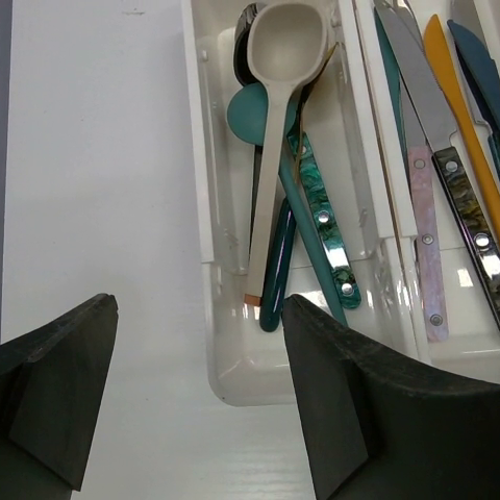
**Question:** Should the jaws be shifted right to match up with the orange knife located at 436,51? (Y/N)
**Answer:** Y

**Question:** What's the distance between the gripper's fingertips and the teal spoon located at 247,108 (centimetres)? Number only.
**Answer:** 14.6

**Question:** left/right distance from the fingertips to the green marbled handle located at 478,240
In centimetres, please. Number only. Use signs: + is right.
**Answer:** 15.4

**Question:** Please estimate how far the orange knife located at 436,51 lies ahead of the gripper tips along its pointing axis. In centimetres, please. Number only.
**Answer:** 17.8

